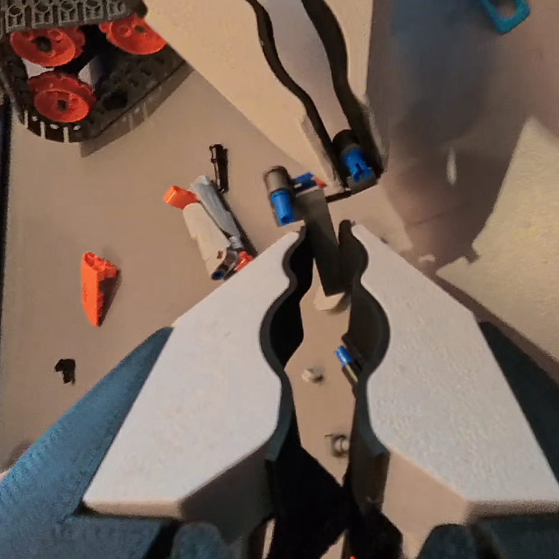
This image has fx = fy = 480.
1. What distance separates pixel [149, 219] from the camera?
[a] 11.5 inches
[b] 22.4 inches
[a]
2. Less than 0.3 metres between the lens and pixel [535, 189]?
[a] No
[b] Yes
[b]
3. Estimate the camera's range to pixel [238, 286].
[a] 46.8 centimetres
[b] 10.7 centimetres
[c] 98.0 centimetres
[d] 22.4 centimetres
[b]
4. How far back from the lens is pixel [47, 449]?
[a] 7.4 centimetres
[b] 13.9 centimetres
[a]
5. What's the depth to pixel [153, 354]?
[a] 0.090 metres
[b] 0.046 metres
[a]
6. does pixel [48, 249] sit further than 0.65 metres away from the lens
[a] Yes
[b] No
[b]
